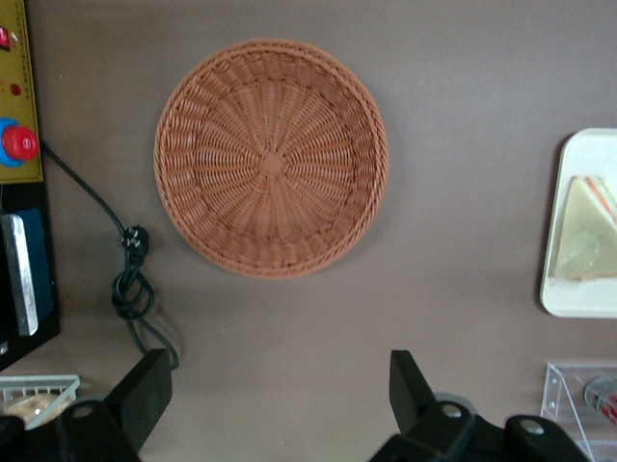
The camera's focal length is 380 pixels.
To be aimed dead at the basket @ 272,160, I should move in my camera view up.
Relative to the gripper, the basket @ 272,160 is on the left.
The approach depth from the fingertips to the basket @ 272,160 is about 14in.
